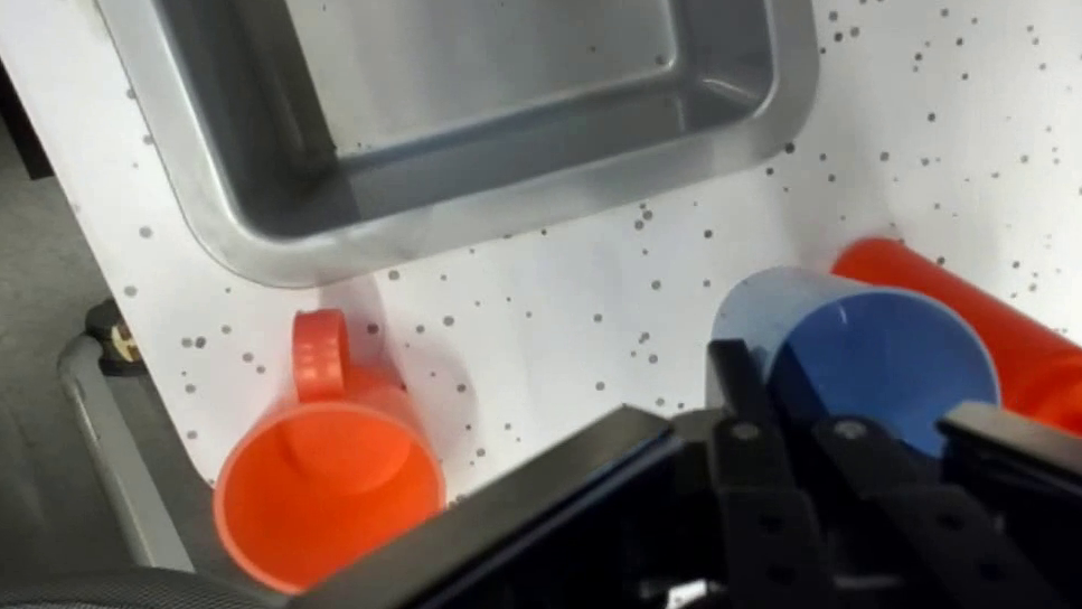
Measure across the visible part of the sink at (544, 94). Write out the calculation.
True span ≈ 18.0 cm
Edges: (142, 94), (815, 94)
Span in the image = 815 − 142 = 673 px
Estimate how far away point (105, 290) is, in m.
0.746
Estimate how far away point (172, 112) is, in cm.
20.7
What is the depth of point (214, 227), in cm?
21.8
